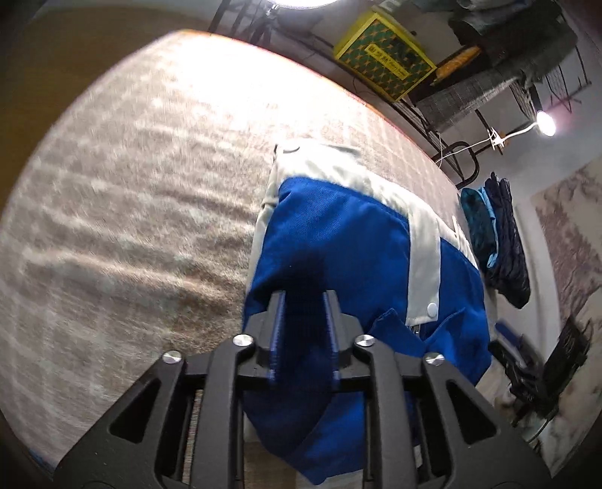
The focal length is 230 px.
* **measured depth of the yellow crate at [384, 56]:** 25.3 inches
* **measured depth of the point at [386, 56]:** 25.1 inches
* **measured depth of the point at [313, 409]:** 4.7 inches
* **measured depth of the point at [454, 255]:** 7.9 inches
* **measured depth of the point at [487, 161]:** 49.8 inches
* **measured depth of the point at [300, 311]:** 5.2 inches
